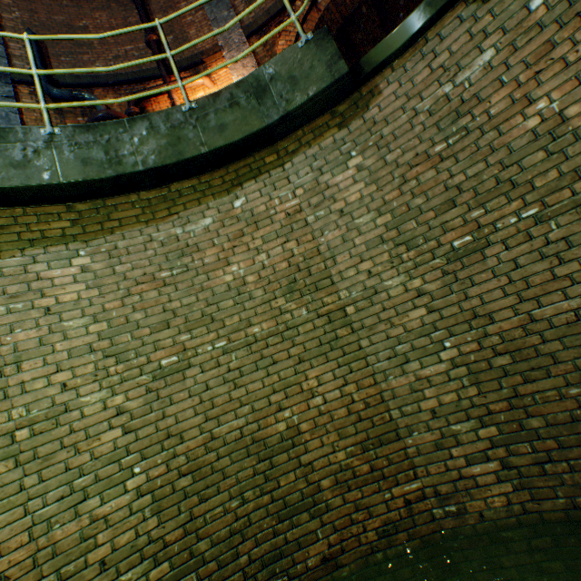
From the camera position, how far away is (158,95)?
7102mm

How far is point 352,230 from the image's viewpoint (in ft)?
10.2

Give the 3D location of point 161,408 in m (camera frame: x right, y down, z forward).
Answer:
(-1.25, 1.14, 2.80)

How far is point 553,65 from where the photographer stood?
7.47 feet

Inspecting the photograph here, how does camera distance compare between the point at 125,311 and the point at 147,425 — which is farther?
the point at 125,311

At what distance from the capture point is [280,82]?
315 cm

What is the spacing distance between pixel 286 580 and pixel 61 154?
4621 mm

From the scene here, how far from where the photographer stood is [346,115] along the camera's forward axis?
3225mm

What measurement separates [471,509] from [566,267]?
2239mm

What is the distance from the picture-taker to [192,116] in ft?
10.8

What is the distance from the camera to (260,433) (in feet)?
9.50

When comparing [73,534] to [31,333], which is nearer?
[73,534]

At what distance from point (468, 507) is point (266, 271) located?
2922 millimetres

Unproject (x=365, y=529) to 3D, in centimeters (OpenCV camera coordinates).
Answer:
(70, 225, 273)

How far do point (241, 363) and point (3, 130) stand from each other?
327 cm

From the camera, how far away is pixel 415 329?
2850 mm

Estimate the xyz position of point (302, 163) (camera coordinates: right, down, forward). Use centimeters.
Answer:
(14, -146, 335)

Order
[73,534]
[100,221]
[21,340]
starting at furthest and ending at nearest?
[100,221], [21,340], [73,534]

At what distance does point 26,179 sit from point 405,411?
425 centimetres

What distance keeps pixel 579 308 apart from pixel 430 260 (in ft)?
3.76

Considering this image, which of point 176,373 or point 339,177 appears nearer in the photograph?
point 176,373

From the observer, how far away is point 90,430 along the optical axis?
258 centimetres

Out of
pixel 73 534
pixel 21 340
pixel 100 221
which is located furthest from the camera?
pixel 100 221
